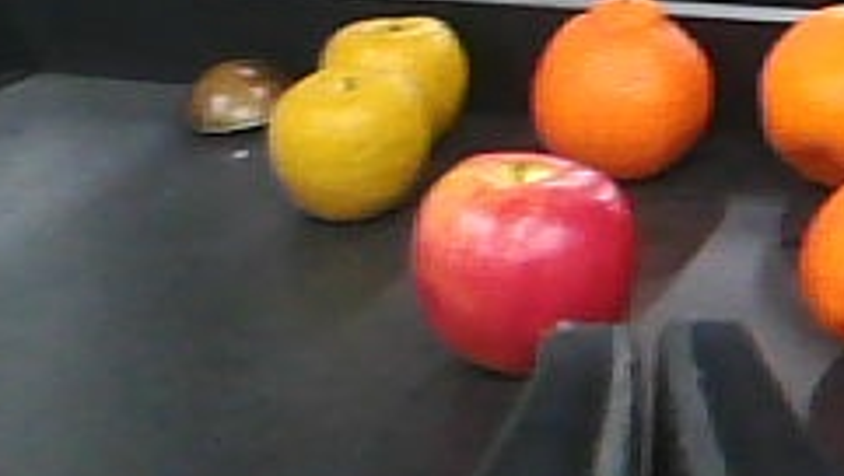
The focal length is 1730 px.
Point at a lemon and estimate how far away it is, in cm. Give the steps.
Location: (348, 127)
Endpoints: (267, 151), (428, 139)
Size in the image = √((428 - 267)² + (151 - 139)²) = 161 px
Actual size ≈ 8.1 cm
Distance = focal length × actual size / size in the image = 1730 × 8.1 / 161 = 87.0 cm
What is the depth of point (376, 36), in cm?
96.1
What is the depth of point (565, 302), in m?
0.691
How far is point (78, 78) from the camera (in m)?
1.127
